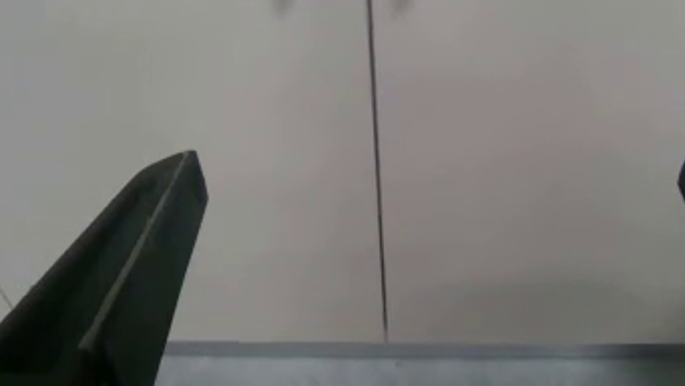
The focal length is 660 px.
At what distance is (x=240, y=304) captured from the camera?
2.051 ft

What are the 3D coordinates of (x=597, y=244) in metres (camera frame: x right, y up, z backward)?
(0.218, -0.044, -0.540)

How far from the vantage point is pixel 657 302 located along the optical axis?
1.930 ft

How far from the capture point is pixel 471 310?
0.609 meters

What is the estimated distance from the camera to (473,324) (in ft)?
2.045

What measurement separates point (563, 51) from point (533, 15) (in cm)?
3.5

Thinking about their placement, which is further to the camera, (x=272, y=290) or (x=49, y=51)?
(x=272, y=290)

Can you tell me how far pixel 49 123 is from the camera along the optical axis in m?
0.495

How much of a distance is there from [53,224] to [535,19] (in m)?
0.423

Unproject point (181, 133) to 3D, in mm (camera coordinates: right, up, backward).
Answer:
(-116, 43, -490)

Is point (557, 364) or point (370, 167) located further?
point (557, 364)

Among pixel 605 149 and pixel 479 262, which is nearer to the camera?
pixel 605 149

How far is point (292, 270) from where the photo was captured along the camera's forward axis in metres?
0.586

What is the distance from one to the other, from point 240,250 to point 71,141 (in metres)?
0.159

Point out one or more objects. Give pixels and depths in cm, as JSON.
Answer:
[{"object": "cabinet doors", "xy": [563, 69], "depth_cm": 42.8}]

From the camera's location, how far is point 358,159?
0.493m

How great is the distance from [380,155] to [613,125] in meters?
0.171

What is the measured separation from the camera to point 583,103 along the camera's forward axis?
44.5cm
